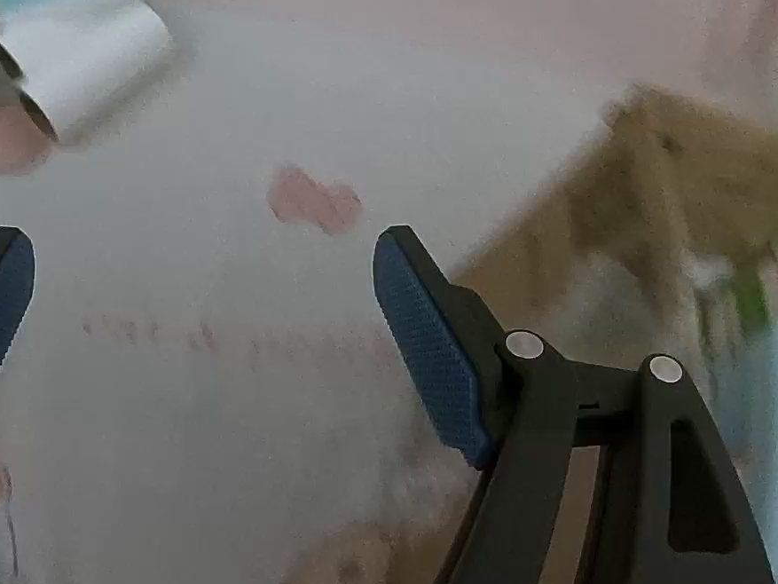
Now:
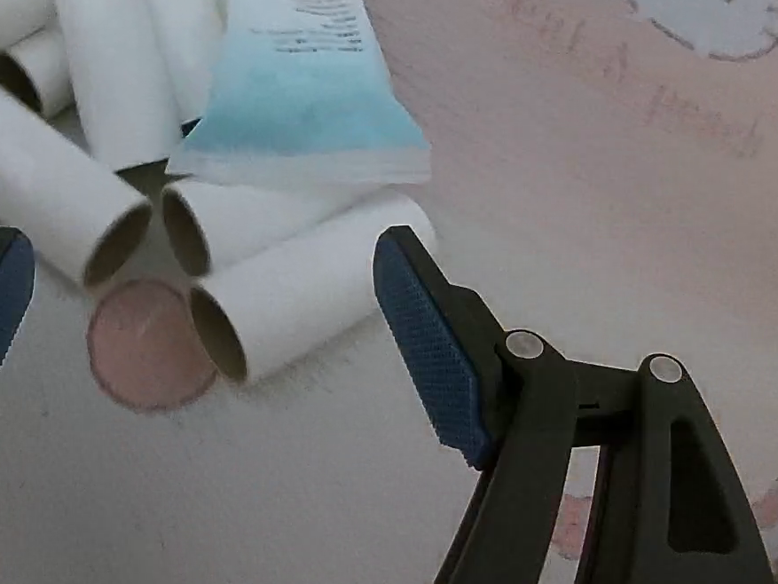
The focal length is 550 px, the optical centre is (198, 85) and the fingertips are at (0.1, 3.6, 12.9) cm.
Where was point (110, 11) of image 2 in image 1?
out of view
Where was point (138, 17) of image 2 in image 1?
out of view
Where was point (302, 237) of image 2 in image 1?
[76, 46]
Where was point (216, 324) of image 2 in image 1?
[36, 112]
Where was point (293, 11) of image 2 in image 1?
out of view
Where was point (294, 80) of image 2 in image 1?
out of view
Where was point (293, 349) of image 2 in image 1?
[83, 111]
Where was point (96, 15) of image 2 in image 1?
out of view
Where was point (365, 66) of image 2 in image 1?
out of view
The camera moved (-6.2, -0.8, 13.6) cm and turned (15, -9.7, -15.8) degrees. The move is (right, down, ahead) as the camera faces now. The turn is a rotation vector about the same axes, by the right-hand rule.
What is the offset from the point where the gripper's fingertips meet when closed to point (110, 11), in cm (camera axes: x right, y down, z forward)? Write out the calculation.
Same point in image 1: out of view, so can't triangulate
Estimated depth ≈ 23.9 cm
Right of the camera = (x - centre x) × depth / focal length = (110 - 198) × 23.9 / 550 = -3.8 cm
Down from the camera = (y - centre y) × depth / focal length = (11 - 85) × 23.9 / 550 = -3.2 cm
Offset = (right, down, depth) - fingertips = (-3.8, -3.2, 23.9) - (0.1, 3.6, 12.9) = (-3.9, -6.8, 11.0) cm
Is that point where the fingertips would close? no
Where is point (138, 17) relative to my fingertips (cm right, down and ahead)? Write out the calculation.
Same point in image 1: out of view, so can't triangulate
Estimated depth ≈ 24.6 cm
Right of the camera = (x - centre x) × depth / focal length = (138 - 198) × 24.6 / 550 = -2.7 cm
Down from the camera = (y - centre y) × depth / focal length = (17 - 85) × 24.6 / 550 = -3.0 cm
Offset = (right, down, depth) - fingertips = (-2.7, -3.0, 24.6) - (0.1, 3.6, 12.9) = (-2.8, -6.6, 11.7) cm
Is that point where the fingertips would close? no
